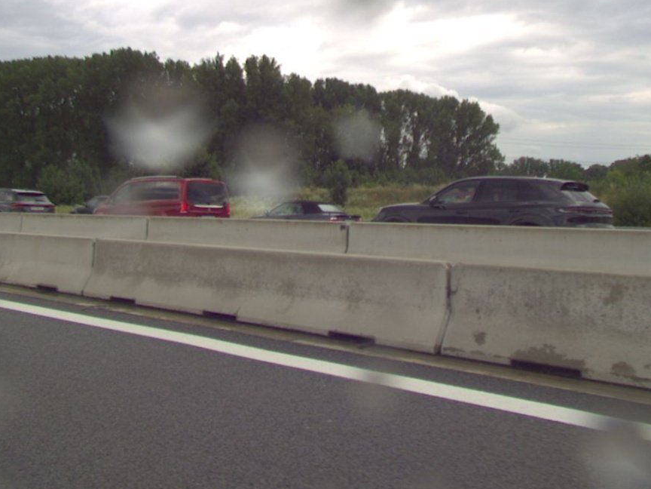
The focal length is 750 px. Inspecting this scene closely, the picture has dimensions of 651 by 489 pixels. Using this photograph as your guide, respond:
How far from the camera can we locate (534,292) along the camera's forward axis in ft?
20.7

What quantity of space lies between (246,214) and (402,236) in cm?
399

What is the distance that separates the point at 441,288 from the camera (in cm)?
693

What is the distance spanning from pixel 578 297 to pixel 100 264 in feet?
22.8

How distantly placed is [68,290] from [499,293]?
686cm

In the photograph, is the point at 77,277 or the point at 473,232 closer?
the point at 77,277

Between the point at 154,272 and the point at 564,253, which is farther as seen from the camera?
the point at 564,253

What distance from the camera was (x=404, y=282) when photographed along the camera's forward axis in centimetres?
722

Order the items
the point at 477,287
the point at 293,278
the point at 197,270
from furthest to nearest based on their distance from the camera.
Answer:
the point at 197,270
the point at 293,278
the point at 477,287

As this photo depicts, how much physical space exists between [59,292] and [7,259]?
78.8 inches

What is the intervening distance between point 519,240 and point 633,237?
5.43 feet

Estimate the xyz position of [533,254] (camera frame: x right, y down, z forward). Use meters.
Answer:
(3.04, 0.13, 11.08)

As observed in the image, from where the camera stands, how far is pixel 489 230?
37.9 feet

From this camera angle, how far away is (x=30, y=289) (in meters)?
11.7

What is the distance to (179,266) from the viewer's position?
9534 mm

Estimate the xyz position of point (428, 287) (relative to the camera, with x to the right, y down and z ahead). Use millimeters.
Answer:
(949, 380, 6985)

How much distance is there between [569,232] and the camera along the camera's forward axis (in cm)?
1073

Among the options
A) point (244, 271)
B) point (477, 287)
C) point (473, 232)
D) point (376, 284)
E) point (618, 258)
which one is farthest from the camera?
point (473, 232)

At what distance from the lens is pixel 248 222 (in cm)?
1511

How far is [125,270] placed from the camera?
10.3m

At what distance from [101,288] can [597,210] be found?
320 inches

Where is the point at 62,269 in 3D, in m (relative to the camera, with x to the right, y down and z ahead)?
(-3.95, 0.36, 11.36)
